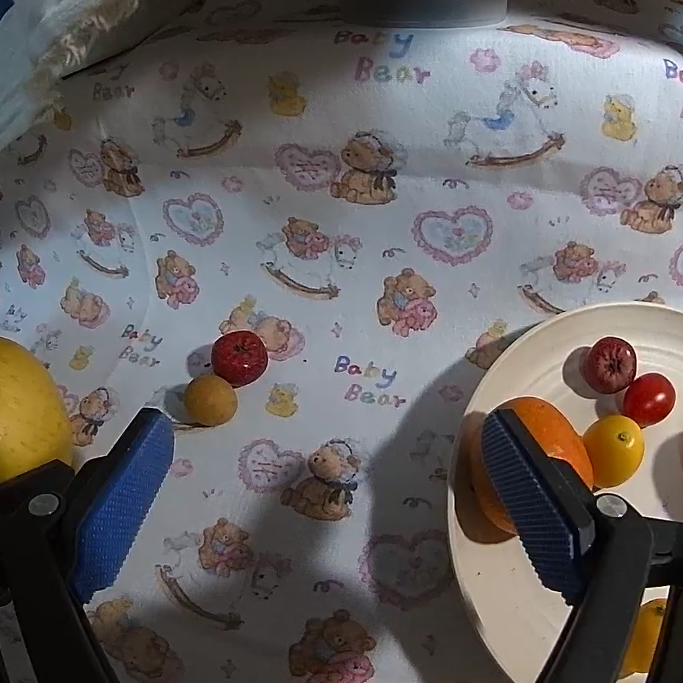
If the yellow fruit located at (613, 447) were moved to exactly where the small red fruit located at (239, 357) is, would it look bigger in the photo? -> no
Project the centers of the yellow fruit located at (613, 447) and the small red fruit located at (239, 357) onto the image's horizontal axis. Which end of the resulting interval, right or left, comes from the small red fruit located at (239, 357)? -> left
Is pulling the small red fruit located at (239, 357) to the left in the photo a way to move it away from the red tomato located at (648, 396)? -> yes
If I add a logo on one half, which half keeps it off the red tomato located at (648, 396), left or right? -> left
